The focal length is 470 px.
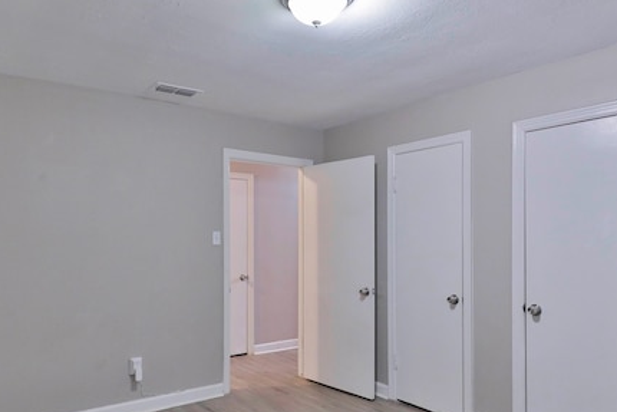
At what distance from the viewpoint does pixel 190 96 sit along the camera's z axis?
3886mm

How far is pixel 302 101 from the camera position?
389 cm

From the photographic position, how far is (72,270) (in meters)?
3.64

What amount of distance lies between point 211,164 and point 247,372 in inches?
86.4

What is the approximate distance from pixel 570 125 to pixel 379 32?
4.26ft

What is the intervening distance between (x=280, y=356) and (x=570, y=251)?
381 centimetres

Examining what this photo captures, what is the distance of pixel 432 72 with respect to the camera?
313 centimetres

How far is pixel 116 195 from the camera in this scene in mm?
3847

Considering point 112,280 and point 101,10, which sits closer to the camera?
point 101,10

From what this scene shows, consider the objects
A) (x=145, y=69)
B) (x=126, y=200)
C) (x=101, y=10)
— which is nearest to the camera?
(x=101, y=10)

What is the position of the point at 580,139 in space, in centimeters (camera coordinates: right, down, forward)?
(163, -40, 268)

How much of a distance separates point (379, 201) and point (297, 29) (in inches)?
76.9

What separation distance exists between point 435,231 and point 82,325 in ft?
8.95

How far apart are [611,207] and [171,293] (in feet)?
10.8

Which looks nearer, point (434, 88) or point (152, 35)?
point (152, 35)

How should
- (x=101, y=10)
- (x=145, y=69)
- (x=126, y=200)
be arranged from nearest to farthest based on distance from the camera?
1. (x=101, y=10)
2. (x=145, y=69)
3. (x=126, y=200)

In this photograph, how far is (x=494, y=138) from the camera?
318 centimetres

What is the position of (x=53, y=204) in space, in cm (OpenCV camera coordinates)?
(-179, 0, 360)

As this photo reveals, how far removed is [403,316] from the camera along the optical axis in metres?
3.83

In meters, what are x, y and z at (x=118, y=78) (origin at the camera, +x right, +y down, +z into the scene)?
(-1.29, -0.87, 3.49)

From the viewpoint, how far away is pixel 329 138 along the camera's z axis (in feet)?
16.0

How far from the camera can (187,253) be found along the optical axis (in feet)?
13.5

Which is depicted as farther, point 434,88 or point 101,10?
point 434,88
